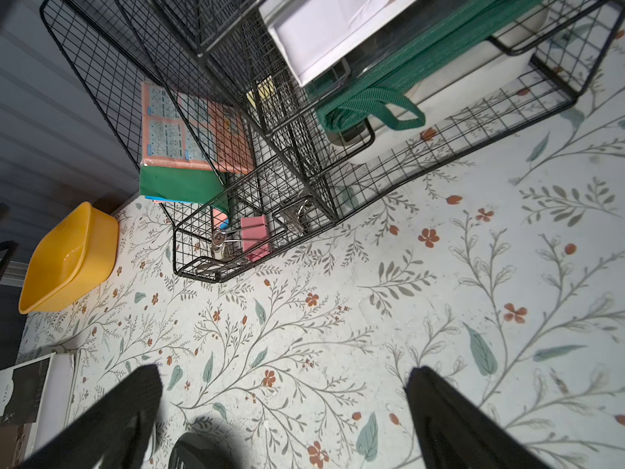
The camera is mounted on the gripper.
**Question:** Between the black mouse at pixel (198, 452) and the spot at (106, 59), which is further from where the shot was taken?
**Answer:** spot at (106, 59)

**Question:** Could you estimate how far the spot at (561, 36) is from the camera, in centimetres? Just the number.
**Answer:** 26.1

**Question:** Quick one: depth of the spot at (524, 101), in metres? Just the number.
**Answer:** 0.260

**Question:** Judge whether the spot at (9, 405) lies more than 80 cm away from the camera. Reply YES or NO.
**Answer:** NO

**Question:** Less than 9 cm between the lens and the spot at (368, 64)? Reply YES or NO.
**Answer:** NO

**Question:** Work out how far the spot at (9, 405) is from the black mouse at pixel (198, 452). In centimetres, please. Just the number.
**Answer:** 47.5

